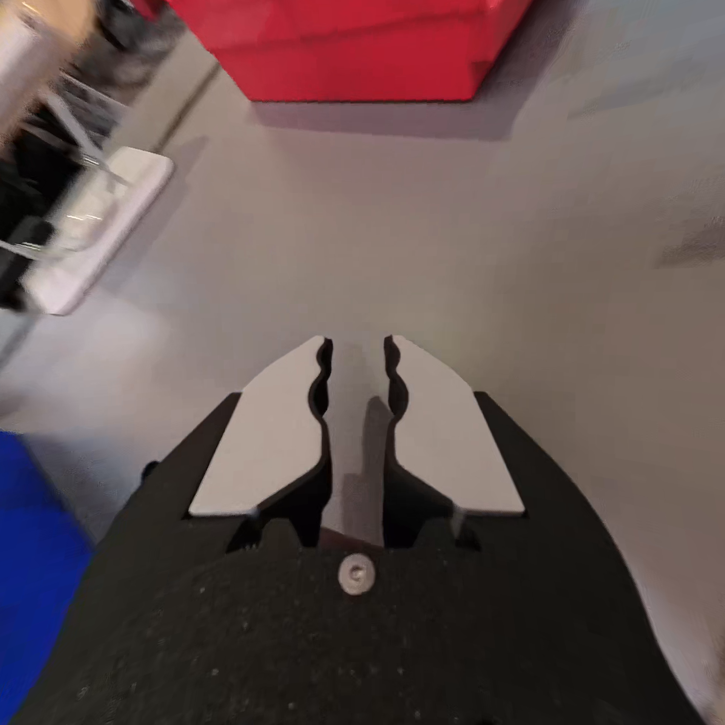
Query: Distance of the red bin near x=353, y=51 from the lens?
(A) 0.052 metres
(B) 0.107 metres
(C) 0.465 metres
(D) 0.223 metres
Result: (D)
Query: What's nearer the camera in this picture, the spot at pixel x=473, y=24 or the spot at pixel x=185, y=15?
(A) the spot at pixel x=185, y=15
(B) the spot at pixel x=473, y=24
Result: (B)
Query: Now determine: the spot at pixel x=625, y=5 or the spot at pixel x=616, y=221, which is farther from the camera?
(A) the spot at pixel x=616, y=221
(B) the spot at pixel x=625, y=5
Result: (B)
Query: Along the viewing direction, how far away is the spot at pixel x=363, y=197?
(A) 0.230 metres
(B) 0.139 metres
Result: (A)
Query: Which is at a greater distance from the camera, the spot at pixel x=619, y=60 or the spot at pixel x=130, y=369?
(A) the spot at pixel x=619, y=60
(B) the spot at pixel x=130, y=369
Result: (B)
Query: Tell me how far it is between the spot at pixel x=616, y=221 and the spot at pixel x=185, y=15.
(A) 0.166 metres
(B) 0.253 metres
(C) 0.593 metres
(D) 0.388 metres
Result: (D)
